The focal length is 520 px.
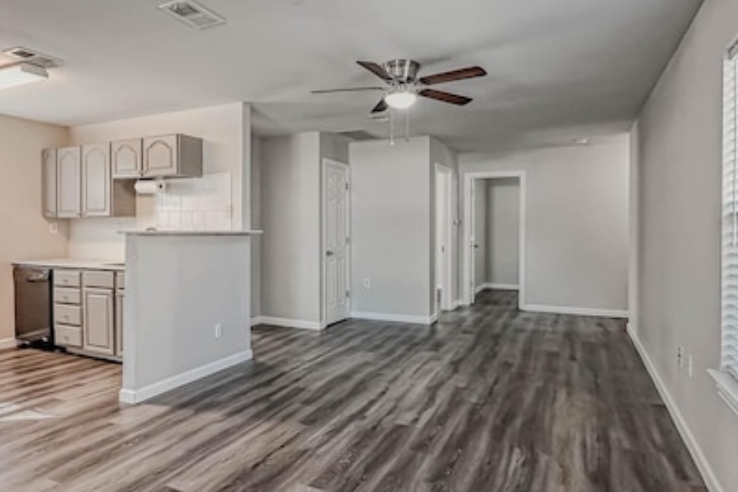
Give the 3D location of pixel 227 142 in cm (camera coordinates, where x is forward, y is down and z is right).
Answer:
(486, -99, -136)

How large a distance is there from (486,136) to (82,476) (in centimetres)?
574

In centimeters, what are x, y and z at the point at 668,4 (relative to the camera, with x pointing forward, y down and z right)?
(281, -126, 154)

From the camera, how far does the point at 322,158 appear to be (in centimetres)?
635

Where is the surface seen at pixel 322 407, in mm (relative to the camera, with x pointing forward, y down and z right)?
(3612, 1108, -336)

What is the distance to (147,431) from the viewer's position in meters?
3.11

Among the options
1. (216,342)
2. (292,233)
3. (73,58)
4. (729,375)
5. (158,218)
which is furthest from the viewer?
(292,233)

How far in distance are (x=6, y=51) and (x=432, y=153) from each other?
4.80 m

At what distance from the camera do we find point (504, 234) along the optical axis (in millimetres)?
10412

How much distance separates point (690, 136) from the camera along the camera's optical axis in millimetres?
3130

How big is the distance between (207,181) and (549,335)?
418 centimetres

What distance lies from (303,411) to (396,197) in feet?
12.9

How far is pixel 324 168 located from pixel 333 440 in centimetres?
399

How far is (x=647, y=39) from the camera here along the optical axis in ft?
10.9

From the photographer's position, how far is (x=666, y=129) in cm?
390

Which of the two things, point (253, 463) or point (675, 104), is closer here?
point (253, 463)

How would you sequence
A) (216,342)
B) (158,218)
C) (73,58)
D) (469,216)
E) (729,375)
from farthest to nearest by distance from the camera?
1. (469,216)
2. (158,218)
3. (216,342)
4. (73,58)
5. (729,375)

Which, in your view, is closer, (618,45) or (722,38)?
(722,38)

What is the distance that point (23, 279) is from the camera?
507 centimetres

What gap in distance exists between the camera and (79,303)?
4736 millimetres

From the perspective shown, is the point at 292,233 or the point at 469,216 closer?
the point at 292,233

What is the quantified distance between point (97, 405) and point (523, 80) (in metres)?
3.97

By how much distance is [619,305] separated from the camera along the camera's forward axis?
24.7 ft
